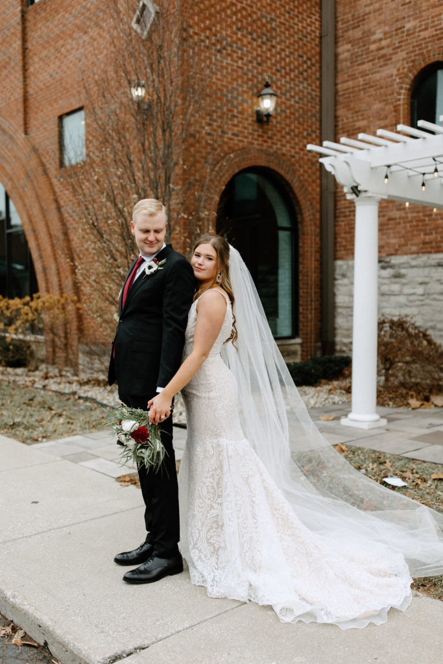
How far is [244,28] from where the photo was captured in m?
9.45

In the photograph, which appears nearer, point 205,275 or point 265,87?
point 205,275

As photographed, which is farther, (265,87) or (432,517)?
(265,87)

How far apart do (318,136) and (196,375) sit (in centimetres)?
873

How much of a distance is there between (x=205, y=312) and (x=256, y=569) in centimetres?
136

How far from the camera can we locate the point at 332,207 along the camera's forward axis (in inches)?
427

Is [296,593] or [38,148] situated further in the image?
[38,148]

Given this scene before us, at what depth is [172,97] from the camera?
818 cm

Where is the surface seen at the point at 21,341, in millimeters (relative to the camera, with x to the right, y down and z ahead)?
(-4241, 200, 12344)

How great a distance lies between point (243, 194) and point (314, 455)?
735cm

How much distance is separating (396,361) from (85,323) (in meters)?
5.85

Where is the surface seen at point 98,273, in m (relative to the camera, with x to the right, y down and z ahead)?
(-2.06, -0.99, 9.77)

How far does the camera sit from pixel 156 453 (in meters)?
3.04

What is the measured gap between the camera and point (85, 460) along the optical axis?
18.6ft

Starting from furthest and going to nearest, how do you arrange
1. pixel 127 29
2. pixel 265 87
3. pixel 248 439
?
pixel 265 87
pixel 127 29
pixel 248 439

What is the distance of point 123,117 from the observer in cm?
895

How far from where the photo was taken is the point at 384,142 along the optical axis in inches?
245

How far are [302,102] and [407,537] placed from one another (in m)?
8.81

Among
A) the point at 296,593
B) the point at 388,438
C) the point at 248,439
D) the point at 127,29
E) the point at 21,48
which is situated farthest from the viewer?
the point at 21,48

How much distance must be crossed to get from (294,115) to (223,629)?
30.8 feet

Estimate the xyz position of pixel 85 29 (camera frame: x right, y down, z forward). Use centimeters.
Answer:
(-243, -540, 1038)

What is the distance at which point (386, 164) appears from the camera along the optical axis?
6.38 m

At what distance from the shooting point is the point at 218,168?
9133 mm
